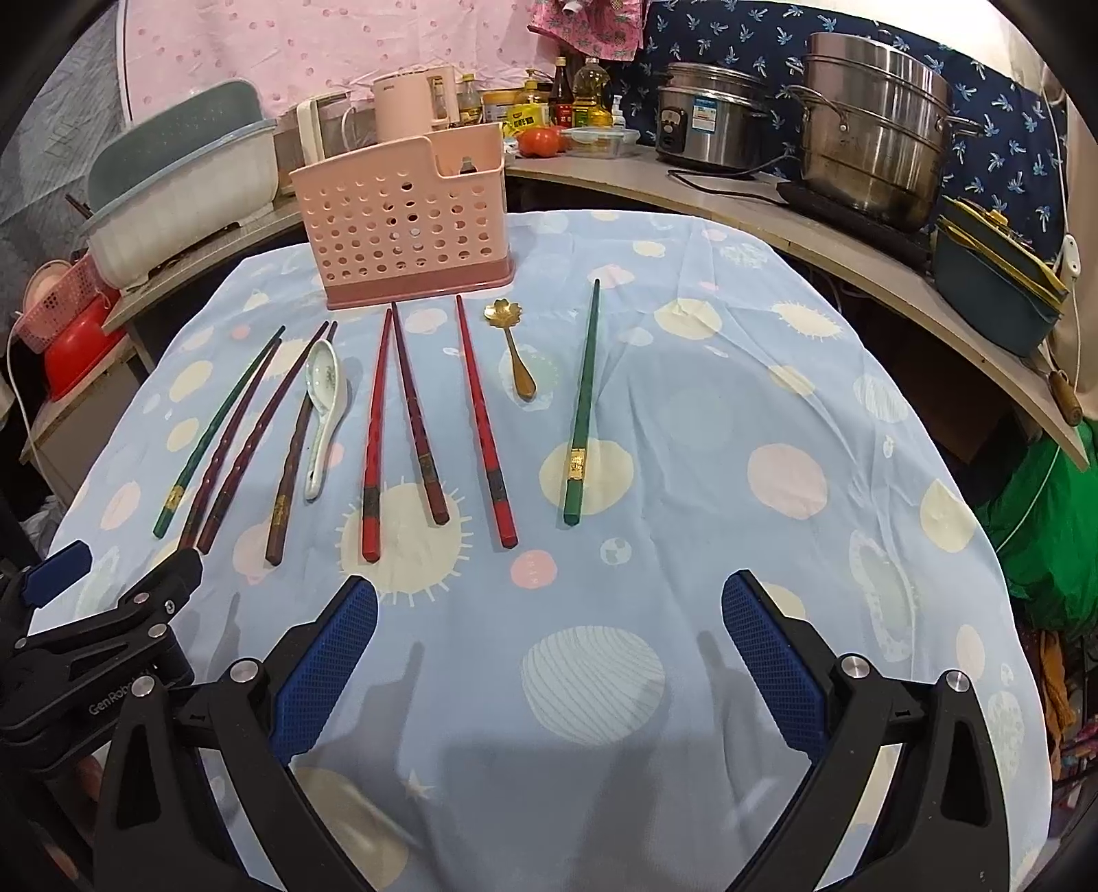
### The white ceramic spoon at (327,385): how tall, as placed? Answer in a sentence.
It's 26 mm tall.

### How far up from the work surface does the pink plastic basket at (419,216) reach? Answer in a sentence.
It stands 134 mm high.

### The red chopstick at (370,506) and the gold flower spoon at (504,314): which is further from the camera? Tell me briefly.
Probably the gold flower spoon.

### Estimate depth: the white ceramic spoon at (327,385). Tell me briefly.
Somewhere near 255 mm.

